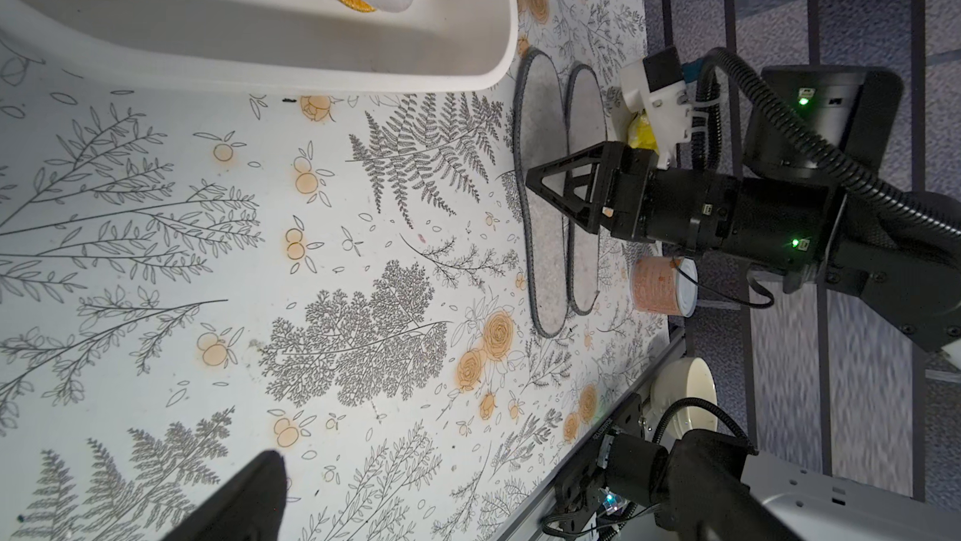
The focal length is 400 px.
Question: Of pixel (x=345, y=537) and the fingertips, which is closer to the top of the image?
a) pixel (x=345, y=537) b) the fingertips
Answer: b

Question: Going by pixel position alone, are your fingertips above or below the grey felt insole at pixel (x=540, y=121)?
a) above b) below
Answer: b

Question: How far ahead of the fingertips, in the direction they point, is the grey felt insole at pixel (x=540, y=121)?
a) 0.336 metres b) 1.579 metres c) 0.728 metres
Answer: a

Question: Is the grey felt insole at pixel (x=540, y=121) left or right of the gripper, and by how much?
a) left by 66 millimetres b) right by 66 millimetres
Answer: b

